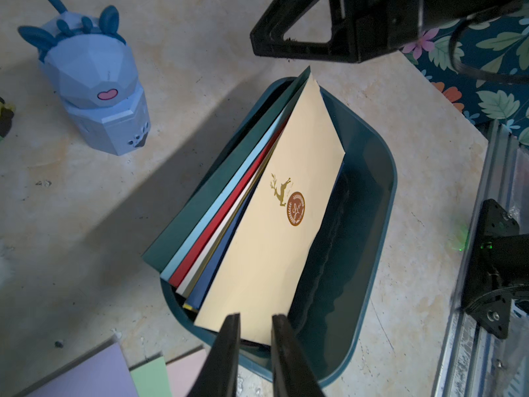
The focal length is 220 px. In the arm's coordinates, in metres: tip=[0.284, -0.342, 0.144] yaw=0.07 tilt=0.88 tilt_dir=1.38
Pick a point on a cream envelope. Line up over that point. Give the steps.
Cream envelope: pixel (272, 248)
Where the gripper would land: (259, 324)
Offset right in the image ~ 0.032 m
Offset up in the image ~ 0.042 m
Image right, in the arm's axes = (cos(yaw), sin(yaw)) = (cos(0.07), sin(0.07)) = (0.998, 0.070)
Image up, in the arm's axes = (-sin(yaw), cos(yaw)) = (-0.070, 0.998)
Move = offset right * image right + offset up * image up = 0.032 * (0.998, 0.070) + 0.042 * (-0.070, 0.998) = (0.029, 0.044) m
Goal = tip + move = (0.284, -0.342) + (0.029, 0.044) = (0.313, -0.298) m
Distance to move = sqrt(0.029**2 + 0.044**2) = 0.053 m
Lined up before moving (within 0.02 m)? 0.053 >= 0.02, so no
